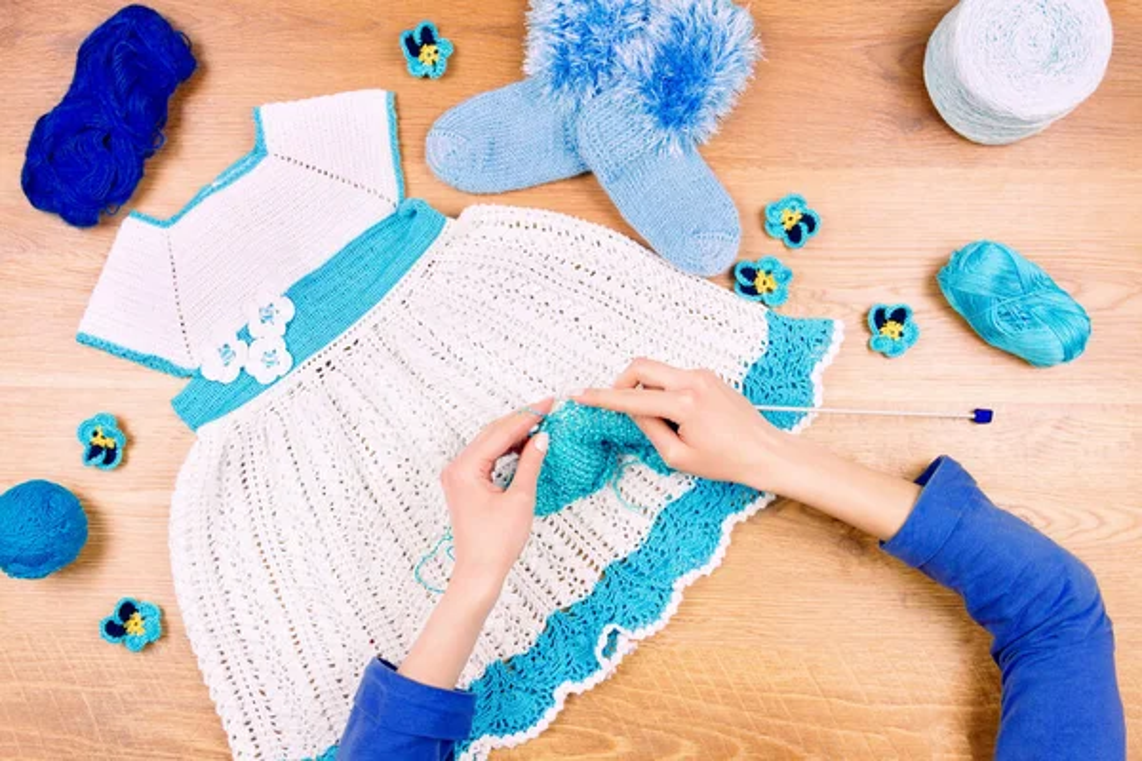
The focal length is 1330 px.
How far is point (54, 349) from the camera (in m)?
1.108
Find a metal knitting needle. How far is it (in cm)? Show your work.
Location: (971, 415)
Opposite edges: (754, 406), (994, 415)
Size in pixels = sqrt((994 - 754)^2 + (415 - 406)^2) = 240 px
Physical size ≈ 18.9 cm
Depth = focal length * physical size / size in pixels = 1330 * 18.9 / 240 = 104.7 cm
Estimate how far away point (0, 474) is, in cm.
110.6
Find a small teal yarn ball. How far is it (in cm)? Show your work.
Location: (1015, 305)
Opposite edges: (950, 259), (1082, 351)
Size in pixels = sqrt((1082 - 950)^2 + (351 - 259)^2) = 161 px
Physical size ≈ 12.6 cm
Depth = focal length * physical size / size in pixels = 1330 * 12.6 / 161 = 104.1 cm
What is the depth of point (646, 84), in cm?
104.5
